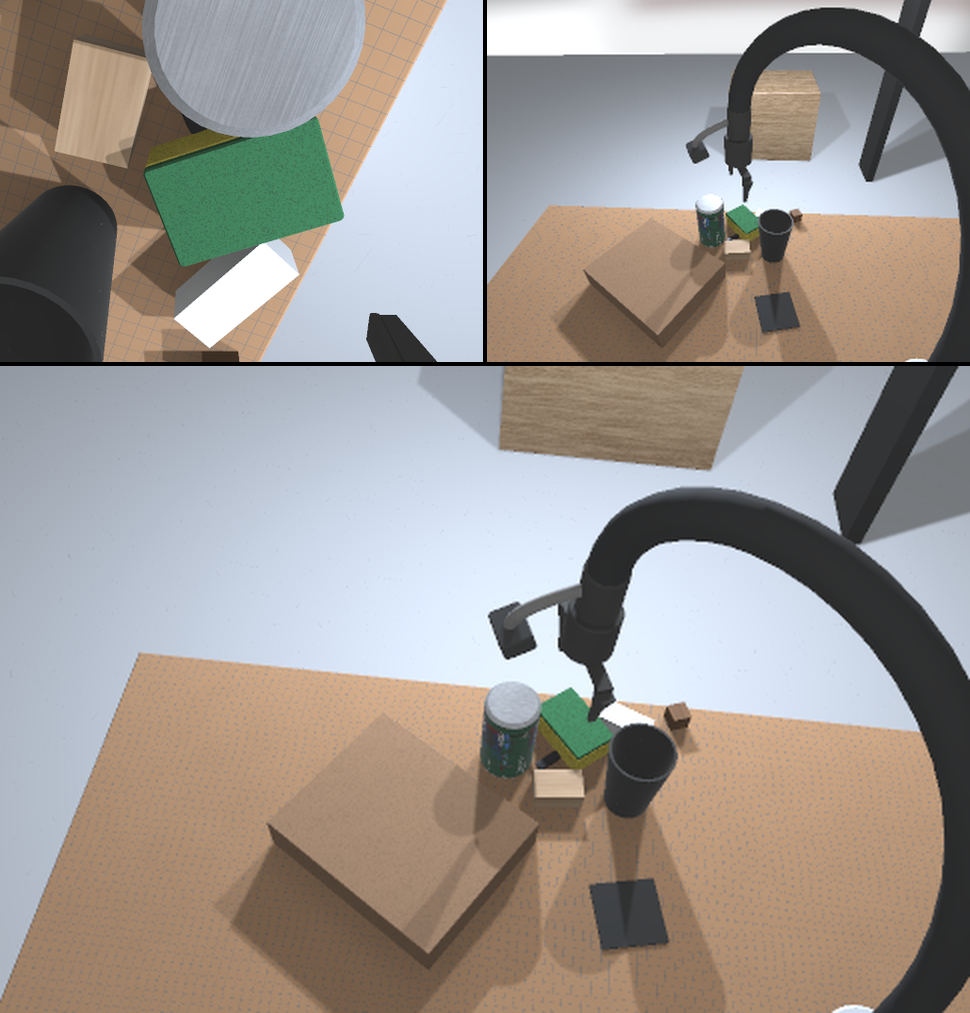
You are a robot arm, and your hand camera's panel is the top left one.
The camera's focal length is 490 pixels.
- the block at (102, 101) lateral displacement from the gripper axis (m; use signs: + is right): -0.05
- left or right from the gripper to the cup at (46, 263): left
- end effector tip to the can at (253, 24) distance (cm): 8
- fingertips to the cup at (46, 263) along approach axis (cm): 7
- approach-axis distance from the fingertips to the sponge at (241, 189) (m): 0.13
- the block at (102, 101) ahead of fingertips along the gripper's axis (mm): 143
